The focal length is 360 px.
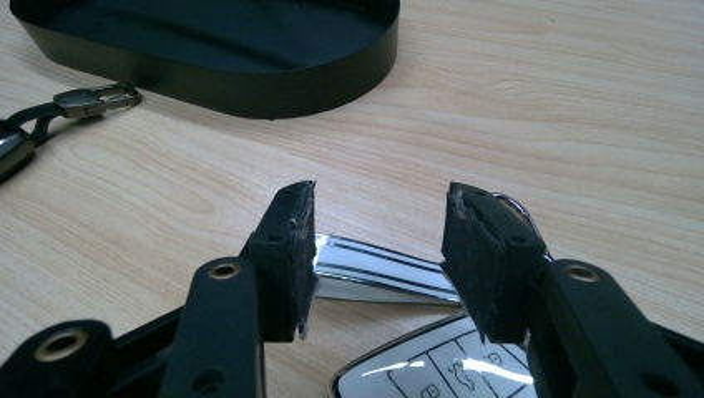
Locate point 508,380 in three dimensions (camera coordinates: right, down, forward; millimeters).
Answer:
(46, 53, 104)

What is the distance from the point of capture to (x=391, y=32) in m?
0.212

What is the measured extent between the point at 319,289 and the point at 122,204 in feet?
0.370

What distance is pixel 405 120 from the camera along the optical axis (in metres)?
0.203

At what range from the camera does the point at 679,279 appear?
13.8 cm

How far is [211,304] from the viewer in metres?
0.060

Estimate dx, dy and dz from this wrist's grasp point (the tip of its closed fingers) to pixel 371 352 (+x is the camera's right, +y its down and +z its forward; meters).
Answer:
(-0.003, 0.043, 0.002)

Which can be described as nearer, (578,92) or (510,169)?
(510,169)

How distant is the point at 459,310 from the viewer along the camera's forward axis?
0.132 m

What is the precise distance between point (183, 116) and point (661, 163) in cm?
25.6

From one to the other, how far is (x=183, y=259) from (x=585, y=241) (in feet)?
0.555

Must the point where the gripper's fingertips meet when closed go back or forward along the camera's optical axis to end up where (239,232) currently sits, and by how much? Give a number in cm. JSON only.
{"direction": "forward", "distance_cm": 4.7}

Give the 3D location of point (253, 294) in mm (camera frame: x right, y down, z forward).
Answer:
(-17, 17, 63)

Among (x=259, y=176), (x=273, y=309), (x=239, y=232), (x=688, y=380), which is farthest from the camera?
(x=259, y=176)

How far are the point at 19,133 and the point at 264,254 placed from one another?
199 millimetres

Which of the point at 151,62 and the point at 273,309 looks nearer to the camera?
the point at 273,309

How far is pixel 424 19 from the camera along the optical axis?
0.279 m

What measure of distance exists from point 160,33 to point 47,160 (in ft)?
0.437

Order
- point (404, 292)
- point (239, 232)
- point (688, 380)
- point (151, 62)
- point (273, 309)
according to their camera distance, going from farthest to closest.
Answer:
point (151, 62)
point (239, 232)
point (404, 292)
point (273, 309)
point (688, 380)

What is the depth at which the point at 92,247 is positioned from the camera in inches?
6.23

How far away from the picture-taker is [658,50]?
0.785ft

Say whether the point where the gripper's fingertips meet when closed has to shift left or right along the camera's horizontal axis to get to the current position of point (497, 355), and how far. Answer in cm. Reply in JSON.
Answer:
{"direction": "right", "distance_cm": 3.5}

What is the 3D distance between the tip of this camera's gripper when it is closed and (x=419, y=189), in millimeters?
64

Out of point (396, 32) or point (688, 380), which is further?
point (396, 32)

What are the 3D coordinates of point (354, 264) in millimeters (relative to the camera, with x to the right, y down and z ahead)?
(1, 23, 127)

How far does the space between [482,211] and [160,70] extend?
8.02 inches

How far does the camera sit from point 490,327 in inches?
3.08
